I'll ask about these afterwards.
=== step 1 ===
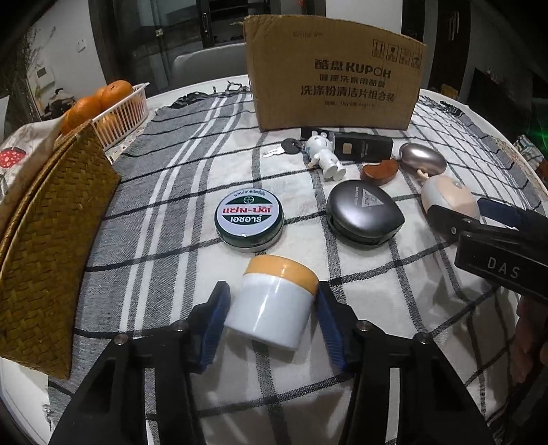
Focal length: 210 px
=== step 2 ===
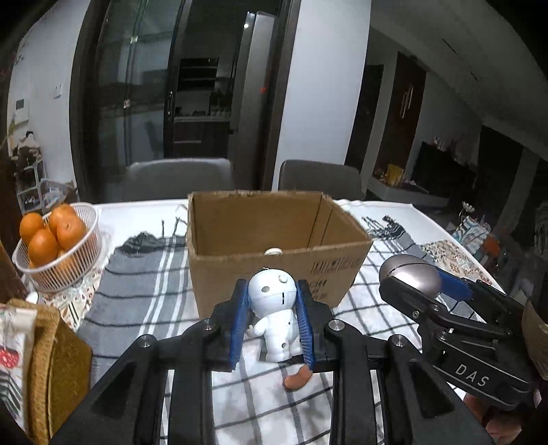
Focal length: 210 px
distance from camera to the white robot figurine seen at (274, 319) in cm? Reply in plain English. 10.0 cm.
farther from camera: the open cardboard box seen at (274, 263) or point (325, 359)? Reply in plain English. It would be the open cardboard box seen at (274, 263).
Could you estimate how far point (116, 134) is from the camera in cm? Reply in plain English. Somewhere near 108.4 cm.
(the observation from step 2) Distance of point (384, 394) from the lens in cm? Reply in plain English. I'd say 5.1 cm.
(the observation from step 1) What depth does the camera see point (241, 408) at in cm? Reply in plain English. About 8.6 cm.
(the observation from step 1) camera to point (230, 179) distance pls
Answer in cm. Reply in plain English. Roughly 19.2 cm.
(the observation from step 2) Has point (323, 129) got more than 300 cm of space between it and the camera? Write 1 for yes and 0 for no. 0
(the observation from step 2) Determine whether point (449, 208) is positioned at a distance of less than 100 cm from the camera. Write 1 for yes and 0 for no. 0
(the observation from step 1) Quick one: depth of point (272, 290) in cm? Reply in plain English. I'd say 9.1 cm.
